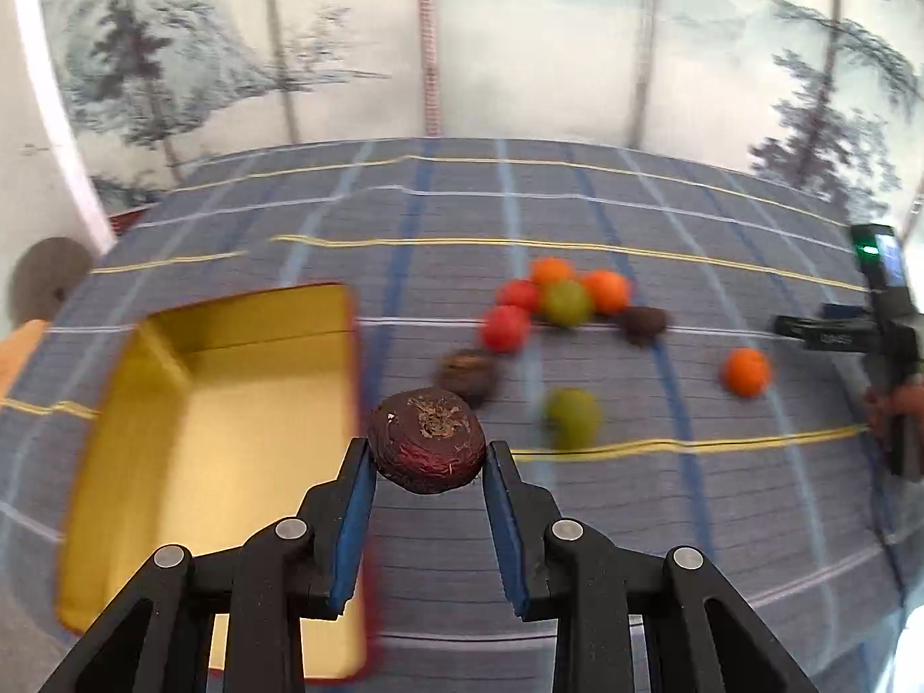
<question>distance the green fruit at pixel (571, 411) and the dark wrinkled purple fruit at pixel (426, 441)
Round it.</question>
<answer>approx. 5 inches</answer>
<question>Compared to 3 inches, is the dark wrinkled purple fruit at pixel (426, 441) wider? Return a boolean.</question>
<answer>false</answer>
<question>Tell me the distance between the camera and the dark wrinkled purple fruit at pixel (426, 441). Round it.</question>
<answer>approx. 4 inches</answer>
